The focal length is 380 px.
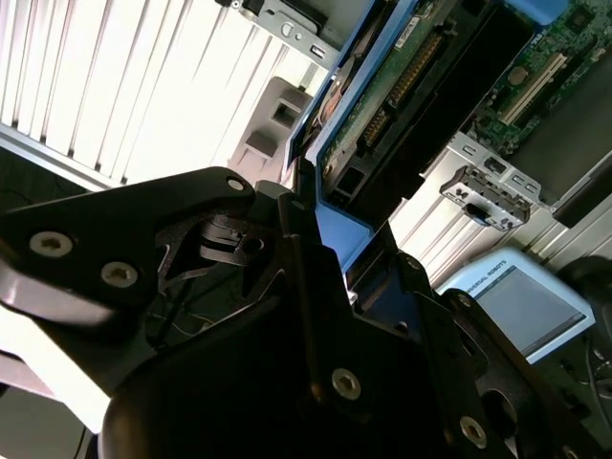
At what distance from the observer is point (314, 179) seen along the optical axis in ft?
0.489

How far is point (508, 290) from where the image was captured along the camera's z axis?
55.9 cm

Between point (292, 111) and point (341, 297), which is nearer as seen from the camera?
point (341, 297)

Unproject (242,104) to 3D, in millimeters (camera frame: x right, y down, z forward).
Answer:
(-79, -156, 481)

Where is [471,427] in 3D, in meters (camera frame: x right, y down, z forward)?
(0.033, 0.039, 0.073)

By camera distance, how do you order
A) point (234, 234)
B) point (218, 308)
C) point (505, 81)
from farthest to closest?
1. point (218, 308)
2. point (505, 81)
3. point (234, 234)

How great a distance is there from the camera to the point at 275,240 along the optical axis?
0.108 metres

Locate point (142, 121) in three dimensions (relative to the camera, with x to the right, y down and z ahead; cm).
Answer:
(-21.6, -14.1, 50.2)

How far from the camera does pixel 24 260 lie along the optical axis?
0.063 m

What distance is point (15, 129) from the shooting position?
51.9 centimetres

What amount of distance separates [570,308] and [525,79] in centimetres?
35.8

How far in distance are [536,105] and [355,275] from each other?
42.0 cm

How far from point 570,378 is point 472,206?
6.500 ft

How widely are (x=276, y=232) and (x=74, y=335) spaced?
0.057 m

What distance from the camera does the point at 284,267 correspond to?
94 millimetres

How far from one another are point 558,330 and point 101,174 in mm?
736

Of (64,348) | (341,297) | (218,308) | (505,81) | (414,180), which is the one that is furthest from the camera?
(218,308)

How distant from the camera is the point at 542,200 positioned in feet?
1.112

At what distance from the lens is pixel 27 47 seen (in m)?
0.463

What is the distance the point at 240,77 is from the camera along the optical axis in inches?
18.30

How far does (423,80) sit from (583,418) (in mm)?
2541

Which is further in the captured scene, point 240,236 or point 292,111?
point 292,111

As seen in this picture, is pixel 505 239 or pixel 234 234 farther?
pixel 505 239
